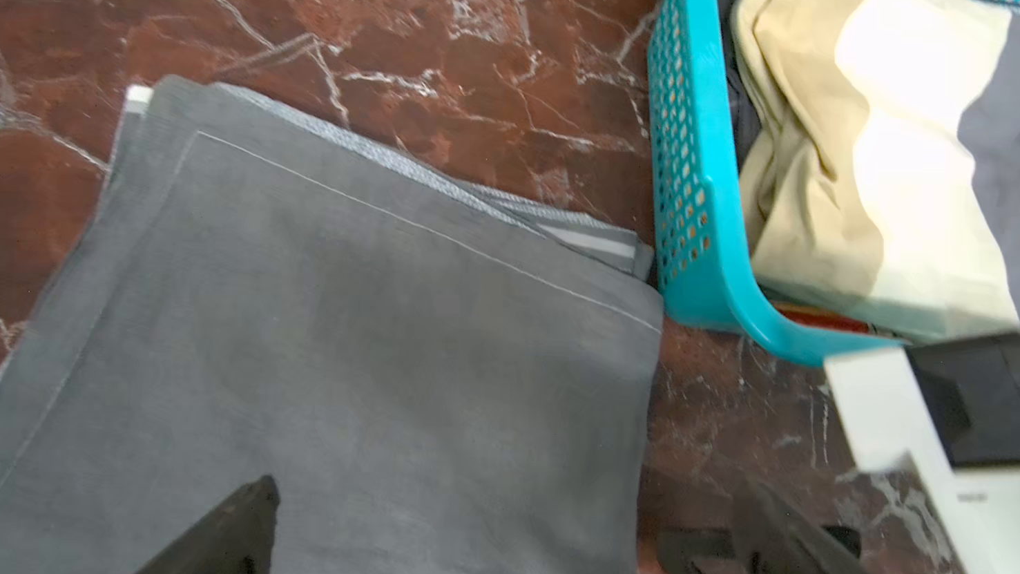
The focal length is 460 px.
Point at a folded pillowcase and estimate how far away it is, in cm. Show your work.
Pixel: (307, 298)
Opposite edges: (15, 349), (648, 410)
Size in the image = √((648 - 15)² + (410 - 349)²) = 636 px
Physical size ≈ 29.4 cm
Distance from the camera = focal length × physical size / size in the image = 460 × 29.4 / 636 = 21.3 cm
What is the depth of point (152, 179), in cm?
21.5
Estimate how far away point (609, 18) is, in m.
0.342
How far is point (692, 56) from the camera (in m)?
0.199
